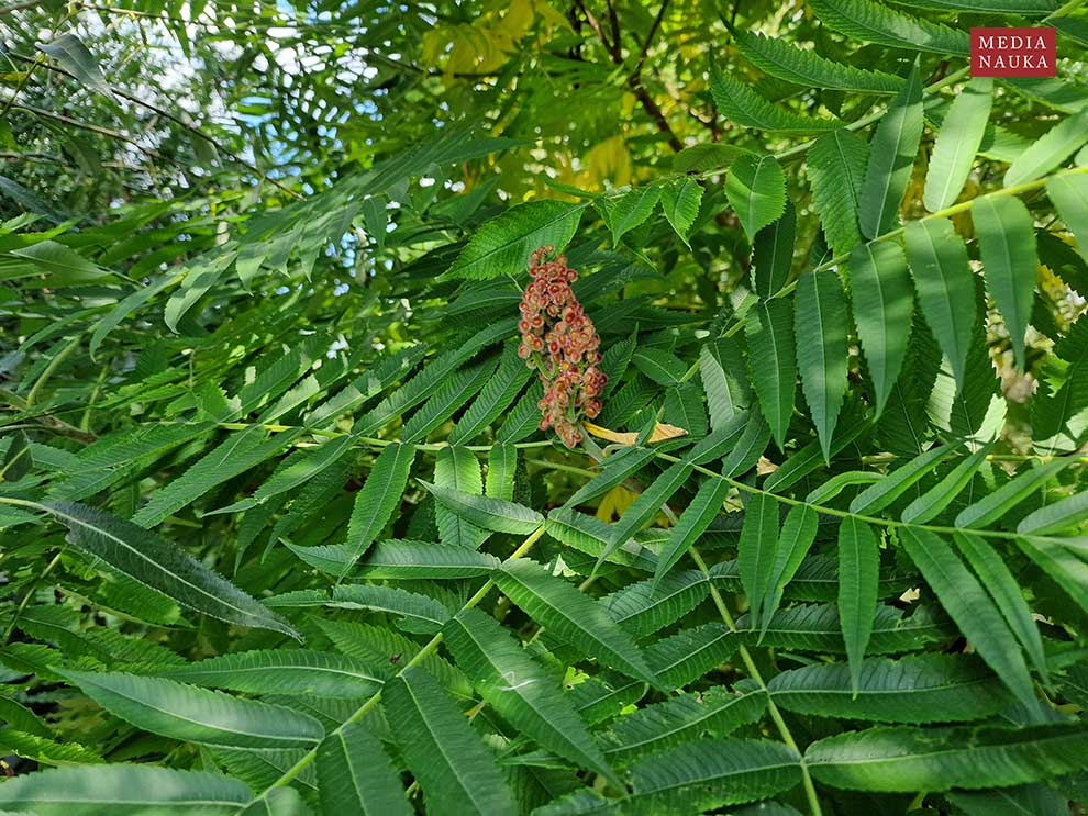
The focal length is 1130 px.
camera-nearest of the red flower cluster at (559, 347) and the drooping leaf at (197, 712) - the drooping leaf
viewer distance to the yellow leaf at (633, 437) - 61cm
estimated 3D distance, the yellow leaf at (633, 437) to the drooping leaf at (197, 712) - 27cm
farther one between the spot at (770, 379) and the spot at (273, 414) - the spot at (273, 414)
true distance the spot at (1079, 142) to the red flower cluster at (559, 347) - 27cm
